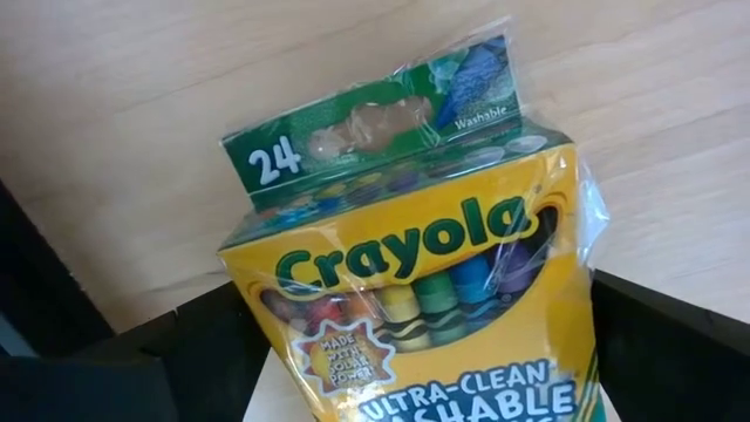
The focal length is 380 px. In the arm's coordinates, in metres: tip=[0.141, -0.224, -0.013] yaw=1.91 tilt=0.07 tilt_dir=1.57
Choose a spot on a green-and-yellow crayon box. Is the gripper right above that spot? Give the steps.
Green-and-yellow crayon box: at (404, 252)
Spot straight below the gripper: (413, 281)
Error right in the image ≈ -0.007 m
Error up in the image ≈ 0.024 m
Image right, in the arm's axes = (cos(yaw), sin(yaw)) = (cos(1.91), sin(1.91)) = (-0.333, 0.943)
Image up, in the arm's axes = (-sin(yaw), cos(yaw)) = (-0.943, -0.333)
Move = error right * image right + error up * image up = -0.007 * (-0.333, 0.943) + 0.024 * (-0.943, -0.333) = (-0.020, -0.015) m
New position = tip + move = (0.141, -0.224) + (-0.020, -0.015) = (0.121, -0.239) m
Length of the move = sqrt((-0.020)^2 + (-0.015)^2) = 0.025 m
Lined up (within 0.02 m)? 0.025 >= 0.02, so no
